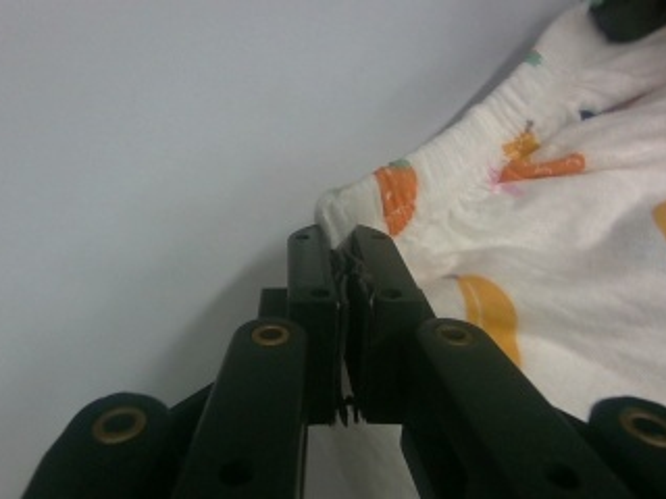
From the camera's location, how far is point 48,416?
12.2cm

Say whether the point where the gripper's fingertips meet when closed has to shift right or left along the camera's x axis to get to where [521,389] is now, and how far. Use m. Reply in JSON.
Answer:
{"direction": "right", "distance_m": 0.026}

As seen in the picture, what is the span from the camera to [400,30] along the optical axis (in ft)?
0.693

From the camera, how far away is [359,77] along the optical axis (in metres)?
0.193

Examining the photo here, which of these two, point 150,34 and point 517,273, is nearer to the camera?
point 517,273

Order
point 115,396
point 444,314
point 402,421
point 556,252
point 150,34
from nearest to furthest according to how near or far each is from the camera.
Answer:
1. point 115,396
2. point 402,421
3. point 444,314
4. point 556,252
5. point 150,34

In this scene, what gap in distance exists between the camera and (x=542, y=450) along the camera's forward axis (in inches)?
2.14

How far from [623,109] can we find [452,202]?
0.284 ft

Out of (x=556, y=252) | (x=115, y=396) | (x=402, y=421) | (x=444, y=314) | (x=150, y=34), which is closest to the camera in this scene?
(x=115, y=396)

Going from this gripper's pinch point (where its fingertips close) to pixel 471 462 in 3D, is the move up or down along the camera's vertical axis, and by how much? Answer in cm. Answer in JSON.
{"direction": "down", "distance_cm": 1.9}

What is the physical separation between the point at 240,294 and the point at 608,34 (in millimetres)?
177

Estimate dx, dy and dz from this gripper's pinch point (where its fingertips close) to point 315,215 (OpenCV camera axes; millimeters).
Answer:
(-6, -20, 45)

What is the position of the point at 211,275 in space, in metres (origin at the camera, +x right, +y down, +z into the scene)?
(-0.040, 0.009, 0.146)

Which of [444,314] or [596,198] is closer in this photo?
[444,314]

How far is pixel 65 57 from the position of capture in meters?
0.181

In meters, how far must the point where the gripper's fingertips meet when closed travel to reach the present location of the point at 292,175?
0.063

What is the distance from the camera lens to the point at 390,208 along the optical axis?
0.508ft

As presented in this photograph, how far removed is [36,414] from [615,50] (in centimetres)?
24.7

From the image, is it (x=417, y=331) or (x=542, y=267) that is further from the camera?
(x=542, y=267)

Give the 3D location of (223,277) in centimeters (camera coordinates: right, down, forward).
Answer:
(-3.6, 0.9, 14.6)

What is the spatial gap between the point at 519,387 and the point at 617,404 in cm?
1.4

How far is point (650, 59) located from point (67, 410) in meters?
0.249

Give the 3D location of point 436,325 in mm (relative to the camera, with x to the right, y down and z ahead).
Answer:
(17, 13, 79)

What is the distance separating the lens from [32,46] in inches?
7.17

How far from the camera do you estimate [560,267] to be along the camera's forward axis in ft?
0.533

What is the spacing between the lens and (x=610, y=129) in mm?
182

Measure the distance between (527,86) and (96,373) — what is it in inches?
7.23
